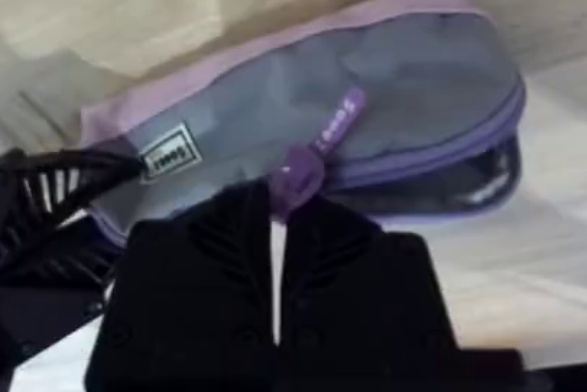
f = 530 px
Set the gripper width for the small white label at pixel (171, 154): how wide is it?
1.9cm.
